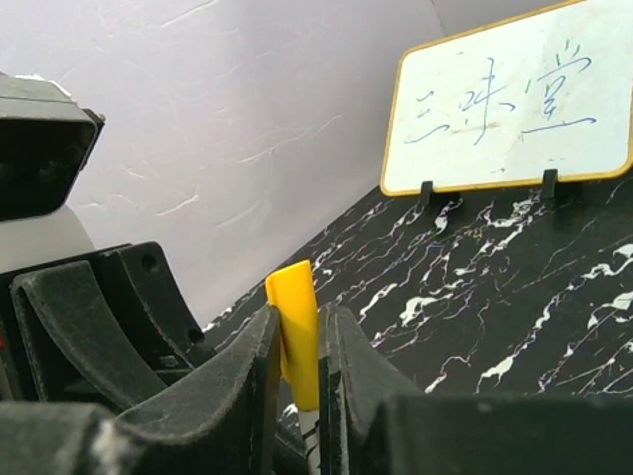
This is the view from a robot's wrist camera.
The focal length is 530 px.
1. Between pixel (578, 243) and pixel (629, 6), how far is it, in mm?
255
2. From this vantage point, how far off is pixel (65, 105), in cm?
17.2
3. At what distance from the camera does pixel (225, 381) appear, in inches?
3.4
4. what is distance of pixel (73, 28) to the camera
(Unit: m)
0.594
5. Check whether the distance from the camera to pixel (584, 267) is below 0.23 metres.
Nope
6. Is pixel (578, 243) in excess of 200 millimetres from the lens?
Yep
